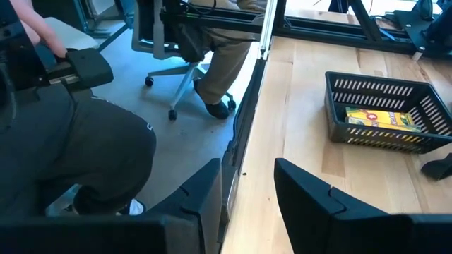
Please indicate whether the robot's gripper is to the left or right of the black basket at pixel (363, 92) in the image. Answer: left
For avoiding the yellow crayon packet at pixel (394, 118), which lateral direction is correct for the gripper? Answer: left
